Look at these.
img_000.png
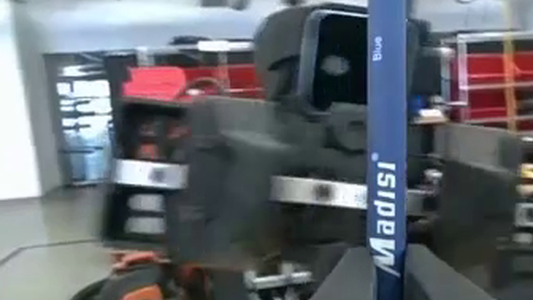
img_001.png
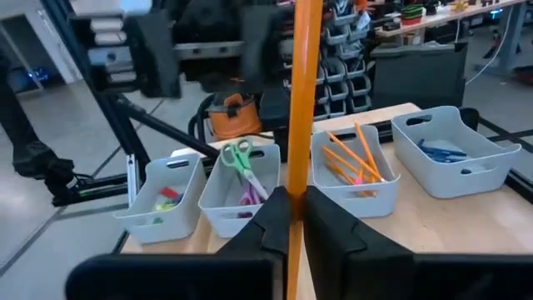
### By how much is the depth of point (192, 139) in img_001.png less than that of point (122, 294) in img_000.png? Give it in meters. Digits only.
1.55

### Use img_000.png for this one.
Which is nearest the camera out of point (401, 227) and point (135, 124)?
point (401, 227)

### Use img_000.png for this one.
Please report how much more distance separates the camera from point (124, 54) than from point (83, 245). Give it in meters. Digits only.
0.91

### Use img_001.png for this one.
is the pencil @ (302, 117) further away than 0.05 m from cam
yes

